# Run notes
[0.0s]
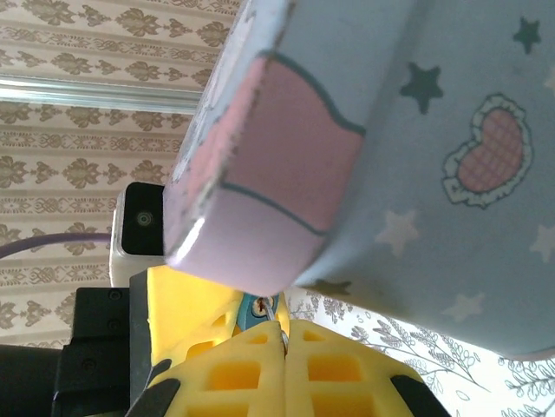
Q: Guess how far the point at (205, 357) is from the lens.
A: 7.2 centimeters.
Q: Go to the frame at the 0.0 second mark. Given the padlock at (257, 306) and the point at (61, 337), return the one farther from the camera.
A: The point at (61, 337).
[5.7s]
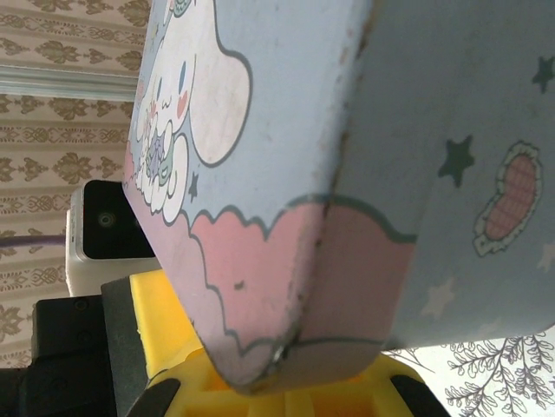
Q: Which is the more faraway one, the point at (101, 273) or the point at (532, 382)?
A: The point at (101, 273).
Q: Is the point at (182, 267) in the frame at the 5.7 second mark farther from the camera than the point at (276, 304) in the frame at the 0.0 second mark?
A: No.
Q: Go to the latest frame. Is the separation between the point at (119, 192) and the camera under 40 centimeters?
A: Yes.
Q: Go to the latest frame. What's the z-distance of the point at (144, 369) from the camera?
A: 10.7 centimeters.
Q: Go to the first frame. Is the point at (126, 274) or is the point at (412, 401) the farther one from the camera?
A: The point at (126, 274).
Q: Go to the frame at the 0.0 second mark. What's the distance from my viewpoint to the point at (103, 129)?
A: 76.1 centimeters.
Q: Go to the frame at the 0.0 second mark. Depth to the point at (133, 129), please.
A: 78.1 centimeters.
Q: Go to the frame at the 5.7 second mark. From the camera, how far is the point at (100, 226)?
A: 16.9 centimeters.
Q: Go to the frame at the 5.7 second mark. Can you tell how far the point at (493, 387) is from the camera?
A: 11.4 centimeters.
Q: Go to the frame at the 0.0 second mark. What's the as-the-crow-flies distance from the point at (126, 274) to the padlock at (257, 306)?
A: 11.3 centimeters.
